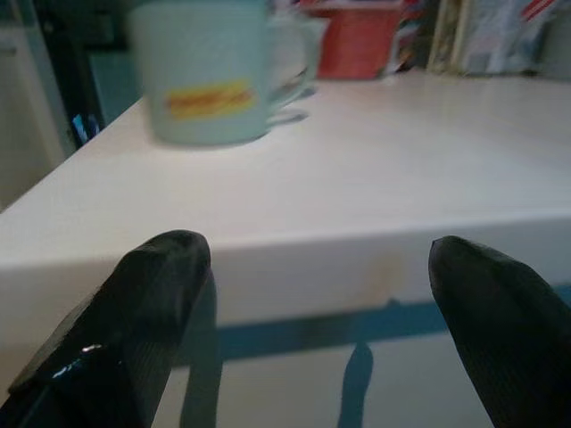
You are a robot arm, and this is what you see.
Input: Roughly how far is the spot at pixel column 555, row 18 from the spot at pixel column 515, row 325 in the actual scene?
1) 92.1 cm
2) 159.9 cm
3) 53.1 cm
Output: 3
Input: I'd like to know the distance between the spot at pixel column 63, row 266 and the spot at pixel column 42, row 201.
1) 60.4 cm
2) 27.7 cm
3) 12.7 cm
4) 5.8 cm
Output: 4
Input: Ranking the spot at pixel column 42, row 201 and the spot at pixel column 192, row 261 by distance from the camera, which comes out farther?
1) the spot at pixel column 192, row 261
2) the spot at pixel column 42, row 201
Output: 2
Input: Looking at this photo, is the spot at pixel column 63, row 266 farther from the camera than the spot at pixel column 515, row 325?
1) No
2) Yes
Output: 2
Input: Which has more distance from the camera: the spot at pixel column 555, row 18 or the spot at pixel column 438, row 69?
1) the spot at pixel column 555, row 18
2) the spot at pixel column 438, row 69
Output: 2
